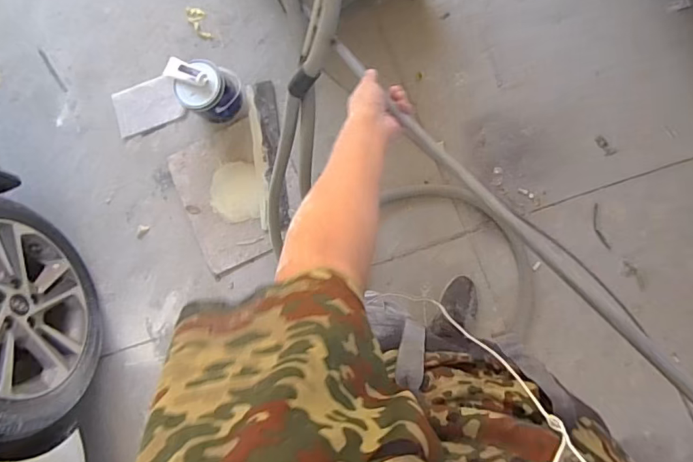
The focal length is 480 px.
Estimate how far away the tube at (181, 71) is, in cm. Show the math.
Opposite edges: (166, 65), (205, 81)
Actual size ≈ 12.1 cm
Apparent size = √((205 − 166)² + (81 − 65)²) = 42 px
Distance = focal length × actual size / apparent size = 480 × 12.1 / 42 = 138.3 cm
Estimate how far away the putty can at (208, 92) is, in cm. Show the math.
Opposite edges: (174, 80), (240, 114)
Actual size ≈ 22.1 cm
Apparent size = √((240 − 174)² + (114 − 80)²) = 74 px
Distance = focal length × actual size / apparent size = 480 × 22.1 / 74 = 143.4 cm
